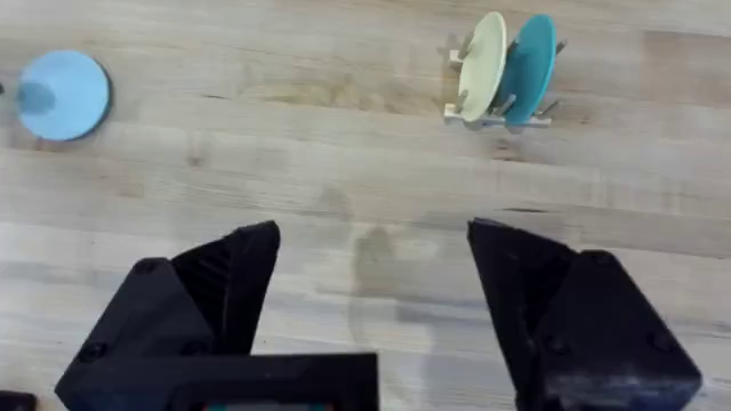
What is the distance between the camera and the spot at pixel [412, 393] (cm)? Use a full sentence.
The spot at pixel [412, 393] lies at roughly 48.4cm from the camera.
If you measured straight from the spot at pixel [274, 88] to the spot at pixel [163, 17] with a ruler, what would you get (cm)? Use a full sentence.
The direct distance between the spot at pixel [274, 88] and the spot at pixel [163, 17] works out to 17.2cm.
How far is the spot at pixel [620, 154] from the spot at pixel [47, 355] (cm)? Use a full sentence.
Measured in 3D, the distance from the spot at pixel [620, 154] to the spot at pixel [47, 355] is 72.9cm.
